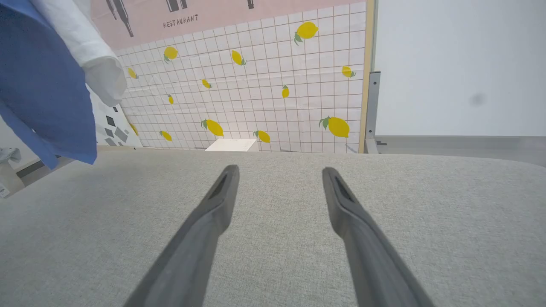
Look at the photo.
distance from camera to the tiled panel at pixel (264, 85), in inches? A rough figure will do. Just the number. 34
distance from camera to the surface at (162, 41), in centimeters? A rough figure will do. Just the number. 91
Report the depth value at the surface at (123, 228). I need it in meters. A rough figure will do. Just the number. 0.29
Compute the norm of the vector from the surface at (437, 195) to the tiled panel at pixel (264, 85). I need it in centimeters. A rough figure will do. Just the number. 74
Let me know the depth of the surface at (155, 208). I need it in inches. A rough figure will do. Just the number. 12
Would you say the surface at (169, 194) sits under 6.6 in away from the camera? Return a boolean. false
